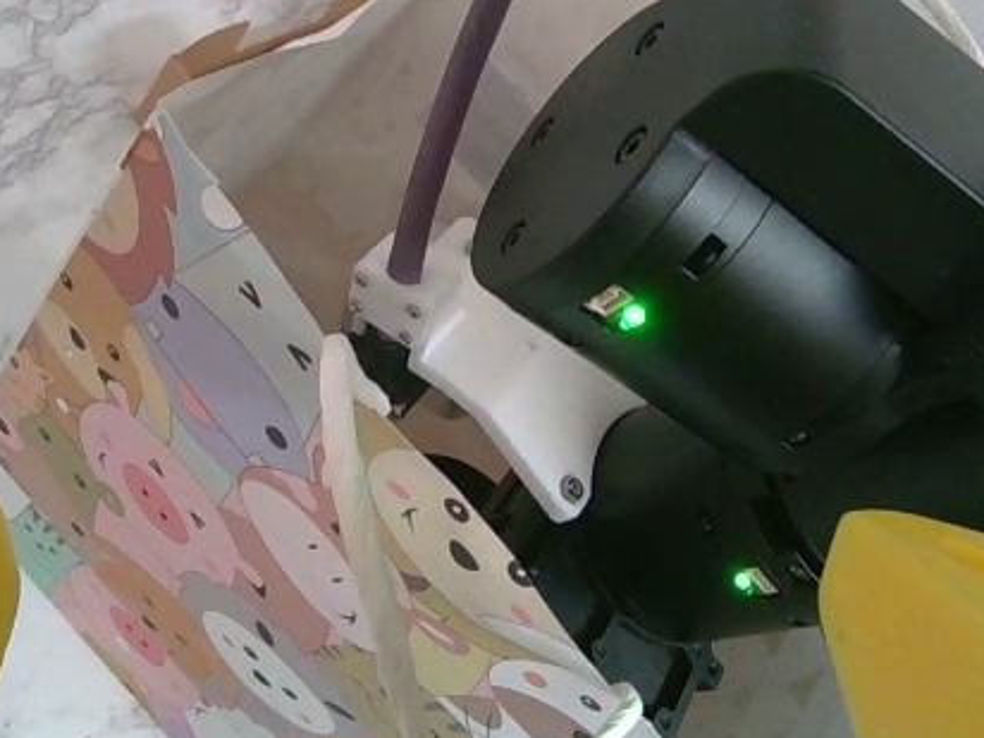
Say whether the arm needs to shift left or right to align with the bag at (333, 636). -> Left.
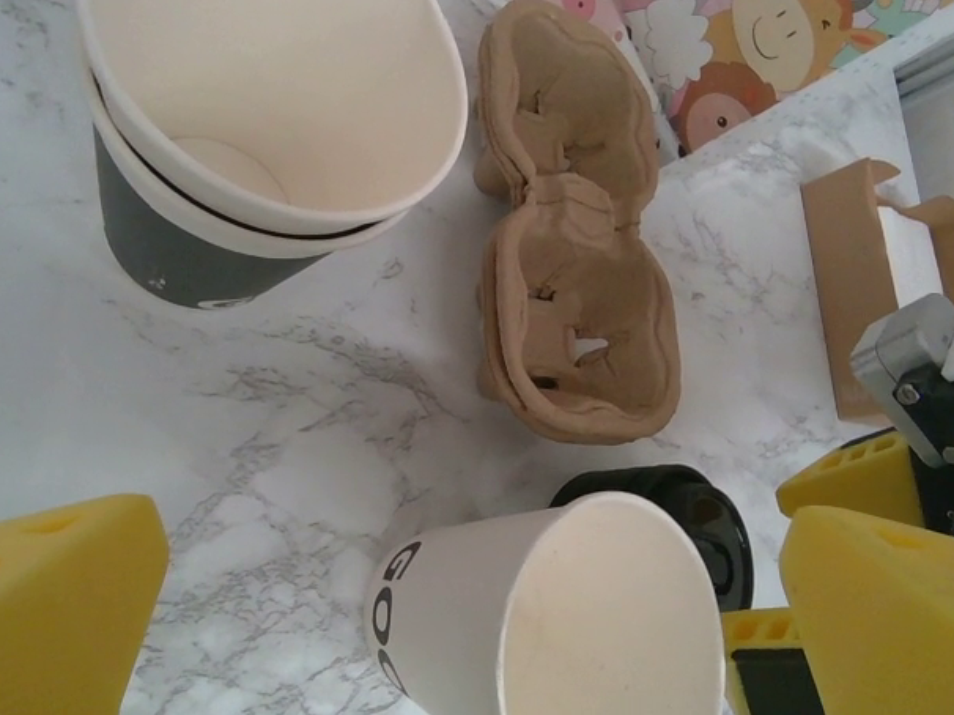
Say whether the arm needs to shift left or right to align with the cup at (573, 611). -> Right.
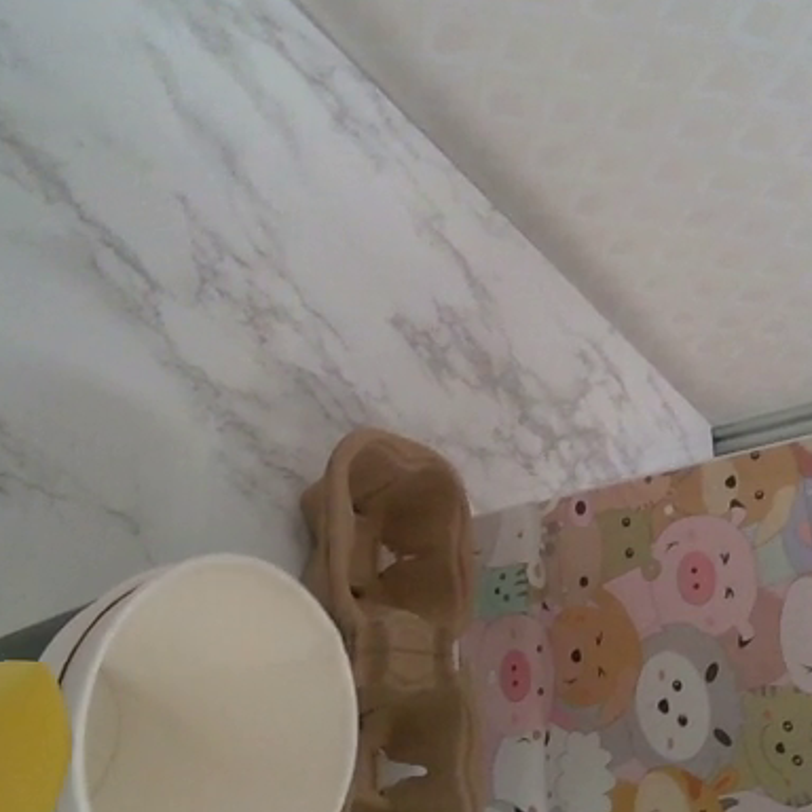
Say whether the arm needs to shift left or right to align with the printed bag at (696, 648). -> Right.
